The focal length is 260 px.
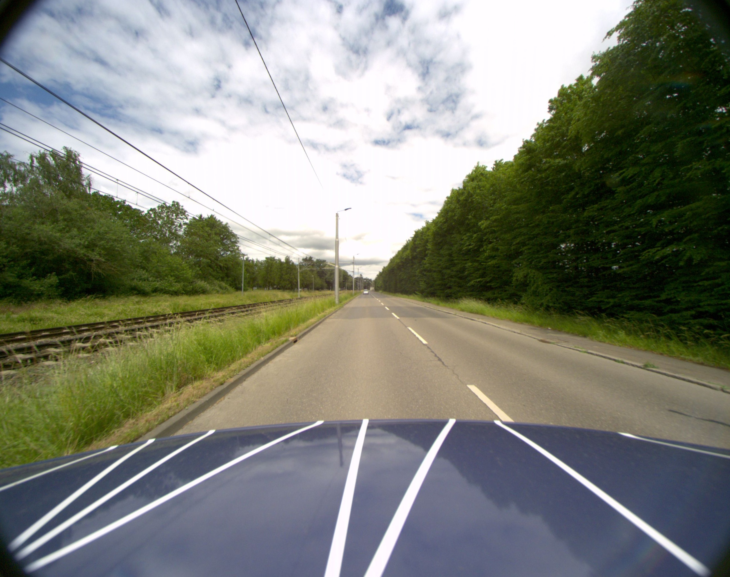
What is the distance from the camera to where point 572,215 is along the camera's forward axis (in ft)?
39.3

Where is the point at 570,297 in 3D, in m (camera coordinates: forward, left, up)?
(13.14, -10.46, -0.32)

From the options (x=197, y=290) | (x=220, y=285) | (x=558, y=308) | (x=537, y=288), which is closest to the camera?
(x=558, y=308)

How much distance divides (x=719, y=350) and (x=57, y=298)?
37.5m

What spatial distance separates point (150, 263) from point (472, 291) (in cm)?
3541

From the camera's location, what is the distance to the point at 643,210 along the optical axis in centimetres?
844

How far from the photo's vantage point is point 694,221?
714 centimetres

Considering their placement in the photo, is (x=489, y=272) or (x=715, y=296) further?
(x=489, y=272)

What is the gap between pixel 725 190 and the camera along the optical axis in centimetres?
706

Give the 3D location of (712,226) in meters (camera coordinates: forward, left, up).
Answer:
(6.95, -9.39, 1.76)

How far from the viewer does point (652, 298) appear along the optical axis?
1014 cm

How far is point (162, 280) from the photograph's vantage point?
31.3 metres

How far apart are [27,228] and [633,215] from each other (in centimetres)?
3213

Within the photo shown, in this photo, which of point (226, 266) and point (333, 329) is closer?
point (333, 329)

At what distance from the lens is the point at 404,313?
1709cm

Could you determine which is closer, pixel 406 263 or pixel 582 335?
pixel 582 335

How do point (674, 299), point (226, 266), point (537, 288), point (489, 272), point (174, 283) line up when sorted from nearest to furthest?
point (674, 299) < point (537, 288) < point (489, 272) < point (174, 283) < point (226, 266)

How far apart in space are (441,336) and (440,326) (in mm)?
2320

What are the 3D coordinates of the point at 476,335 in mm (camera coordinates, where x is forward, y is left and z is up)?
(9456, -4061, -1608)

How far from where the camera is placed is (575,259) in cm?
1159

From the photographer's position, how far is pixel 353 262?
180ft

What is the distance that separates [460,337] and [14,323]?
64.5 feet

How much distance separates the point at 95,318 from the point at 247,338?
1382cm
